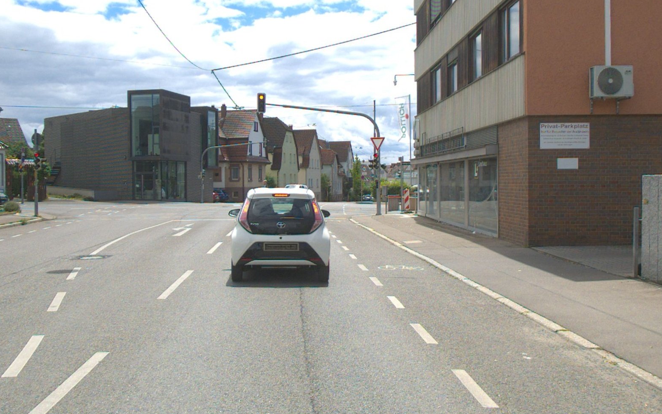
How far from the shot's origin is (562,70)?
16270mm

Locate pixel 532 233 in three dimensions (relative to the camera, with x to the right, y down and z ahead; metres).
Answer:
(4.81, 0.60, 16.52)

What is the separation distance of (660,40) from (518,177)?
446 centimetres

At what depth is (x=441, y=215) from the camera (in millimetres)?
27569

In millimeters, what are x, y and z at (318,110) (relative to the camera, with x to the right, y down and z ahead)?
(-698, -4961, 36767)

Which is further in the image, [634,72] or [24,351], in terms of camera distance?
[634,72]

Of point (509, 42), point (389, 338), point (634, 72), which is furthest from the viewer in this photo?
point (509, 42)

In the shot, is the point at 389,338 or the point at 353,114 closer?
the point at 389,338

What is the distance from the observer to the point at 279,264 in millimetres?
10542

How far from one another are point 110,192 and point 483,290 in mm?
57712

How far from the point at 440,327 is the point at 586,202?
1017 centimetres

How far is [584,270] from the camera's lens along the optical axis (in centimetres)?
1257

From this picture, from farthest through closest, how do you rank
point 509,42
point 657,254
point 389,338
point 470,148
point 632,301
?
point 470,148 → point 509,42 → point 657,254 → point 632,301 → point 389,338

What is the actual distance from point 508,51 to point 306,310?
1188 centimetres

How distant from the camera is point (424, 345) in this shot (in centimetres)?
695

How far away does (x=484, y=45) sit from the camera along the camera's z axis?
20.8 m

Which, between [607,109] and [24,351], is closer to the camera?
[24,351]

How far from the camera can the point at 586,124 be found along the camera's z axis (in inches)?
648

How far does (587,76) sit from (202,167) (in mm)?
54982

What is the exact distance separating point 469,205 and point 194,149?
167 feet

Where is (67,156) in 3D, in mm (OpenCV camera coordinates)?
(-27150, -4944, 69913)

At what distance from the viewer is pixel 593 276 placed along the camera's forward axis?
11.9m

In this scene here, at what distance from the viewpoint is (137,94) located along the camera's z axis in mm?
62664
